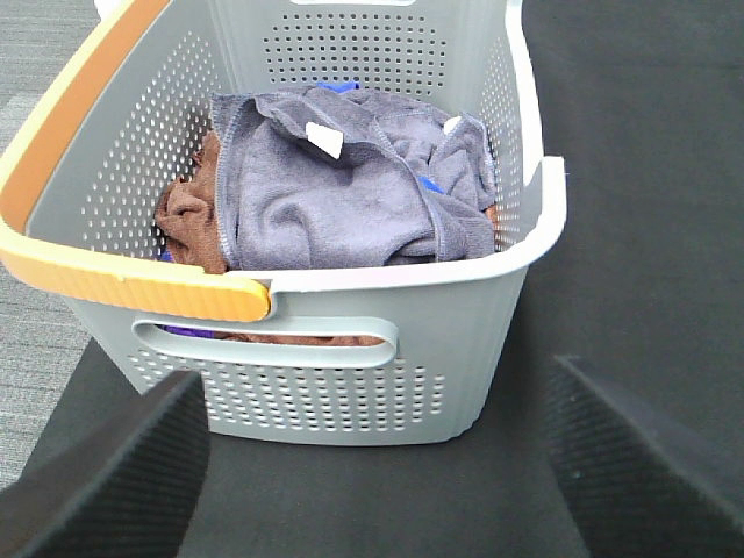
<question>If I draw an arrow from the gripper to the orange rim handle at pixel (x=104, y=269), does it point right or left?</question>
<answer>Left</answer>
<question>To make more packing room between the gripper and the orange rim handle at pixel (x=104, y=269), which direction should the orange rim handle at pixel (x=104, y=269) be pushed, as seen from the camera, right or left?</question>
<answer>Left</answer>
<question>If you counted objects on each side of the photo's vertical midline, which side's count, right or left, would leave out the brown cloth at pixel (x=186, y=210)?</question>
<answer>Right</answer>
